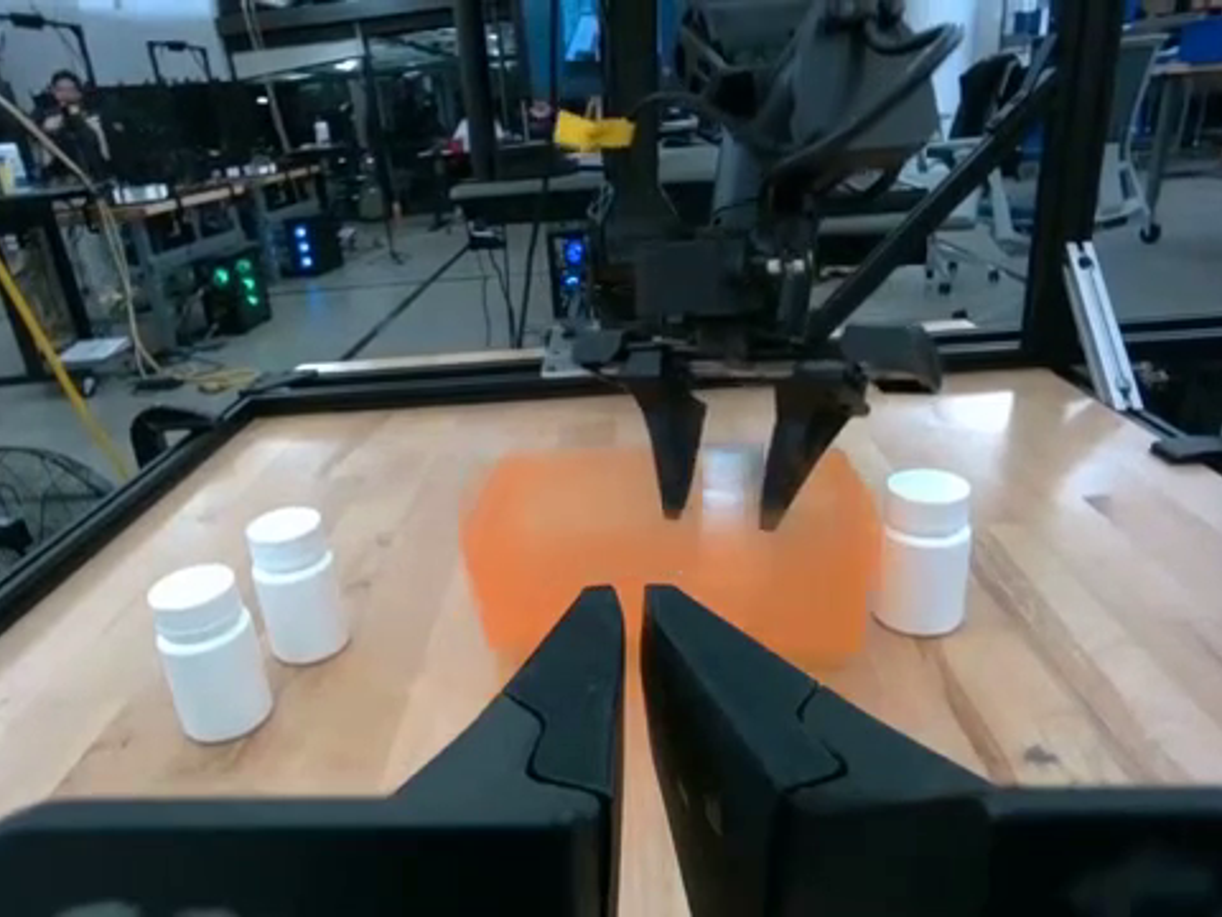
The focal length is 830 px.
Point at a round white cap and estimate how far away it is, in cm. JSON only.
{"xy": [927, 495], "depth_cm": 36.7}
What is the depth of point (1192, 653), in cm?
35.5
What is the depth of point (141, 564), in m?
0.527
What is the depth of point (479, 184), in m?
1.356
